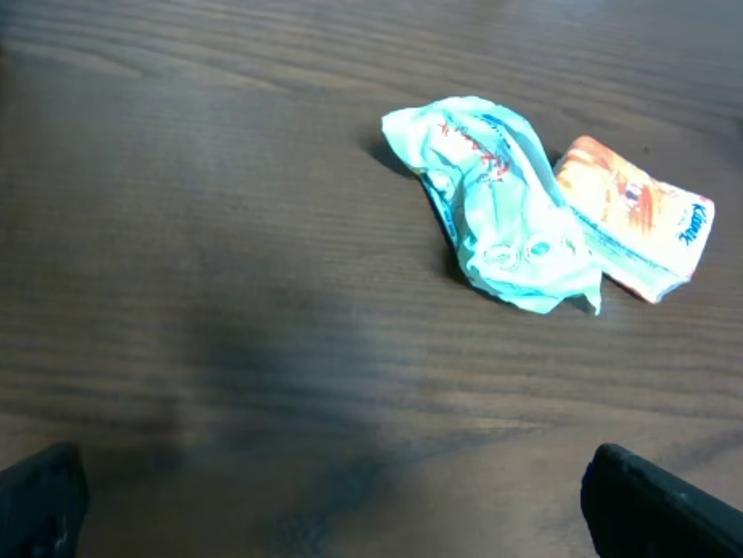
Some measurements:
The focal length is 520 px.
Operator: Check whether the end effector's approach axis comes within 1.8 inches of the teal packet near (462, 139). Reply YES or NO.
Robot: NO
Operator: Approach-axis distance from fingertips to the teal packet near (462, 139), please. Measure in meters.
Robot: The teal packet near (462, 139) is 0.16 meters ahead.
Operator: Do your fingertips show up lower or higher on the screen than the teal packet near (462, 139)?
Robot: The fingertips are lower in the shot.
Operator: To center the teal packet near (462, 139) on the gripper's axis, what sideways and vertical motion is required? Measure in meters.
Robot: You'd move 0.06 meters to the right and 0.03 meters up.
